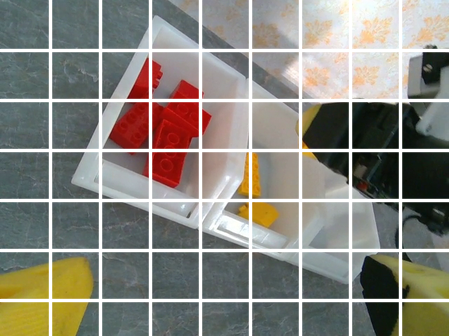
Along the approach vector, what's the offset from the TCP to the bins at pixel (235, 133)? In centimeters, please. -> About 19.7 cm, forward only.
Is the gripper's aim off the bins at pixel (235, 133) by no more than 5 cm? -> Yes
